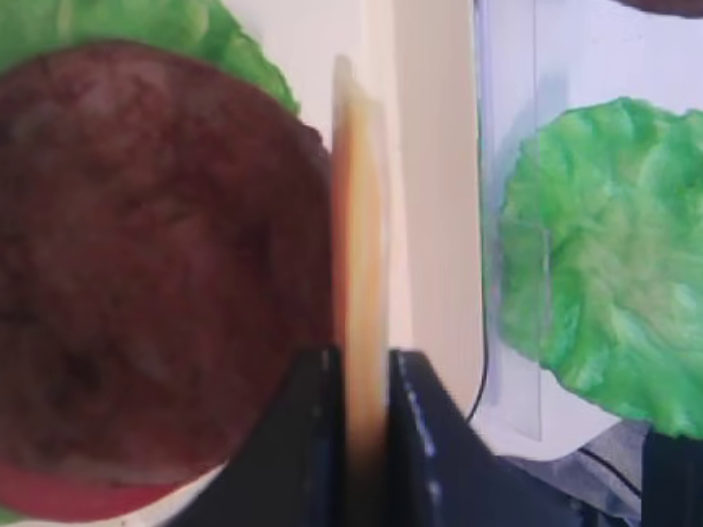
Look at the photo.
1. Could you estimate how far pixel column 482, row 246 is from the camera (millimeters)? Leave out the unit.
248
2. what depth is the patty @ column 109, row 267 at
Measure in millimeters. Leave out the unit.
152
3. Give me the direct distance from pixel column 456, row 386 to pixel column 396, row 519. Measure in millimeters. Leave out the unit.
177
